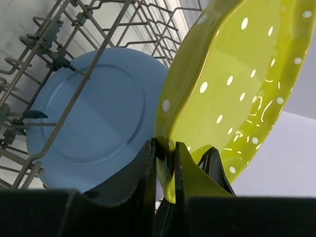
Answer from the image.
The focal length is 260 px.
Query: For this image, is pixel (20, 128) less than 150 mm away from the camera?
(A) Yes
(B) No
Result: B
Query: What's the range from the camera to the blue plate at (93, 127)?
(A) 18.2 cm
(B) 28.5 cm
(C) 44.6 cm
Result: B
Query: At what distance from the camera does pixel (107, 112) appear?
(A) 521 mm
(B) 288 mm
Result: B
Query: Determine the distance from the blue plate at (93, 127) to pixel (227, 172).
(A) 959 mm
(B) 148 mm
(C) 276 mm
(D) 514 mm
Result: B
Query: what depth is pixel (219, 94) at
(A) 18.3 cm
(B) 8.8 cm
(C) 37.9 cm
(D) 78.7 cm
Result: A
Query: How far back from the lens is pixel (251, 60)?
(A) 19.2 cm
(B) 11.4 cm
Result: A
